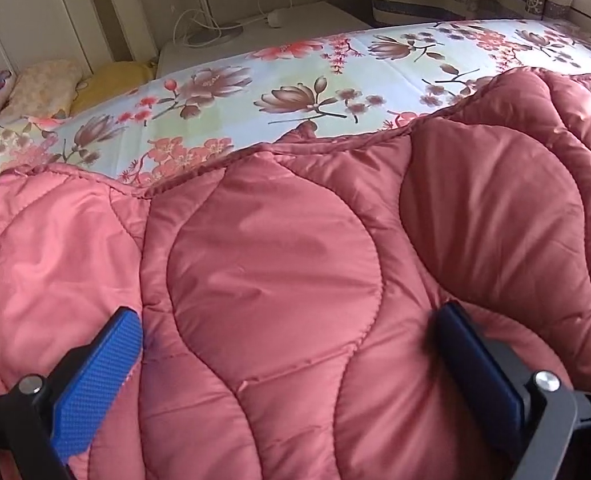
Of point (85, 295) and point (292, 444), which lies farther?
point (85, 295)

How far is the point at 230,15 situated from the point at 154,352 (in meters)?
1.010

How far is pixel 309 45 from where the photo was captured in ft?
1.082

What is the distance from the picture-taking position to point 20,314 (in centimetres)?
8.6

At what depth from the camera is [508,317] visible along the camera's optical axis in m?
0.098

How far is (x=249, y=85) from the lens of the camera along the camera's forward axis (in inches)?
11.43

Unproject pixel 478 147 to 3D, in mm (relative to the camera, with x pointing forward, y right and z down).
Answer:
(135, 80, -39)

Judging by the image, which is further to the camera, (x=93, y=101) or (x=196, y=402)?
(x=93, y=101)

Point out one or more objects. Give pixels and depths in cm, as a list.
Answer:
- floral bed (232, 93): 28.5 cm

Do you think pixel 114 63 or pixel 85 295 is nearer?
pixel 85 295

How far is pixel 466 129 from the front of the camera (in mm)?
144

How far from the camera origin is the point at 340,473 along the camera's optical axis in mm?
76

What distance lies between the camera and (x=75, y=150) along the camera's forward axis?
10.78 inches

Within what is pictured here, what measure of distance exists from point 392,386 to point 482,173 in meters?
0.091

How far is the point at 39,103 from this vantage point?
1.977 feet

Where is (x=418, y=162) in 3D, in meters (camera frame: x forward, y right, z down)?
(0.145, 0.054, -0.033)

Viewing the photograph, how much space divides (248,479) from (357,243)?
0.082 metres

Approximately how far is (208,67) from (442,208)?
303mm
